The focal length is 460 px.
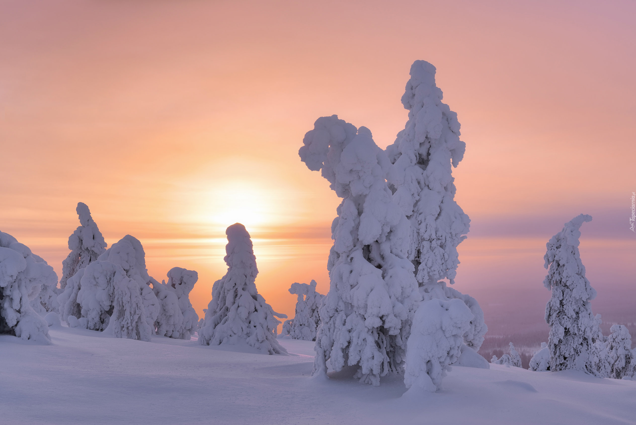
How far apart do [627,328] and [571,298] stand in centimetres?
1617

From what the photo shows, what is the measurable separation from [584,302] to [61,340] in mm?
24827

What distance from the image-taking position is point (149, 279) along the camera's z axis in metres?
27.6

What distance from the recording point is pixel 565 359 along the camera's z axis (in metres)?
25.0

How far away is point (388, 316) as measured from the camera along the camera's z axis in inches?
514

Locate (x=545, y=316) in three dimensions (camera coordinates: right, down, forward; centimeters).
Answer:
(1268, 579, 2573)

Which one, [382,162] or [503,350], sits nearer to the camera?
[382,162]

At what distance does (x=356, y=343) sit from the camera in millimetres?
12961

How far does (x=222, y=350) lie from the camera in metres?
20.2

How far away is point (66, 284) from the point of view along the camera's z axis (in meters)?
34.5

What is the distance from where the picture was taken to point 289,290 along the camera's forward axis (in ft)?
156

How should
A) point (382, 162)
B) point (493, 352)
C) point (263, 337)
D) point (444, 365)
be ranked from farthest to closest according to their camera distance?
1. point (493, 352)
2. point (263, 337)
3. point (382, 162)
4. point (444, 365)

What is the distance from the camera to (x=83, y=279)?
24.9m

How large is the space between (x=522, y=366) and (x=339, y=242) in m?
49.1

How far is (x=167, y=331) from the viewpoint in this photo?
92.5 feet

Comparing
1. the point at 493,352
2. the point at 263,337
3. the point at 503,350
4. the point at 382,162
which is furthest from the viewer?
the point at 493,352

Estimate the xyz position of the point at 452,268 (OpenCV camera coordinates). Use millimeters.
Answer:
(6637, 2741, 22781)

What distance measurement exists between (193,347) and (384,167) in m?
11.7

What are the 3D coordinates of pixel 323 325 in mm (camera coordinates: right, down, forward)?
(151, 3356, 13703)

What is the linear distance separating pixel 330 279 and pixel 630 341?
33002mm

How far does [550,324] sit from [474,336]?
5.47m

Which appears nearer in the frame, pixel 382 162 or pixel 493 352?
pixel 382 162

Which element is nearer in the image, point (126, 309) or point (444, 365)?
point (444, 365)
